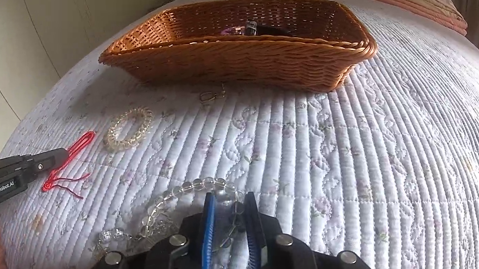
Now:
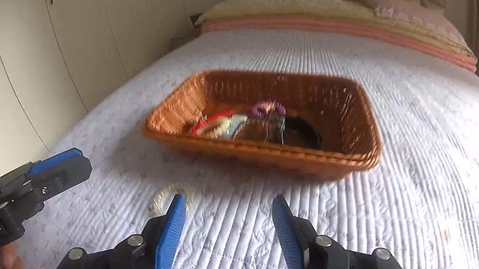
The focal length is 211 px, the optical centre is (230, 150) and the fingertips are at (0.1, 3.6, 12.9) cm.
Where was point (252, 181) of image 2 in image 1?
[223, 96]
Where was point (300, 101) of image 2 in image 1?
[278, 26]
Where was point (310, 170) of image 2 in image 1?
[291, 75]
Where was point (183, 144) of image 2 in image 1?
[141, 58]
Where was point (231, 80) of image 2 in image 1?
[200, 12]
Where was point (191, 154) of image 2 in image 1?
[155, 82]
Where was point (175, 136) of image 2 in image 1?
[131, 51]
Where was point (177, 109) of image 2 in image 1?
[140, 40]
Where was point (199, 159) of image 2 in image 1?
[163, 85]
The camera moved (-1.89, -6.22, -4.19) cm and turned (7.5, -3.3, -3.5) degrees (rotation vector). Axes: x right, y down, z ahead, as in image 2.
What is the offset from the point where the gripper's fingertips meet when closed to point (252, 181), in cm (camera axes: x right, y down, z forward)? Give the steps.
Same point in image 1: (223, 96)
Lens distortion: small
With the camera's turn undone = (223, 96) rotated by (-7.5, 3.3, 3.5) degrees = (238, 125)
Disparity in y = 125 − 181 = -56 px
Pixels from centre = 125 − 150 = -25 px
Depth = (focal length × move down − pixels from centre × move ahead) / disparity = (211 × (-6.22) − (-25) × (-4.19)) / (-56) = (-1312.42 − 104.75) / (-56) = -1417.17 / (-56) = 25.3 cm
Right of the camera = (x − centre x) × depth / focal length = (252 − 230) × 25.3 / 211 = 2.6 cm
Down from the camera = (y − centre y) × depth / focal length = (181 − 150) × 25.3 / 211 = 3.7 cm
Offset = (right, down, depth) − fingertips = (2.6, 3.7, 25.3) − (0.1, 3.6, 12.9) = (2.5, 0.1, 12.4) cm
Between the fingers? no
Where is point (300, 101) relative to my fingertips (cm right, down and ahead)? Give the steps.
Same point in image 1: (278, 26)
Lens distortion: too large to triangulate
Depth ≈ 31.8 cm
Right of the camera ≈ 11.2 cm
Down from the camera ≈ -7.7 cm
Offset = (right, down, depth) − fingertips = (11.2, -7.7, 31.8) − (0.1, 3.6, 12.9) = (11.1, -11.3, 18.9) cm
Between the fingers? no
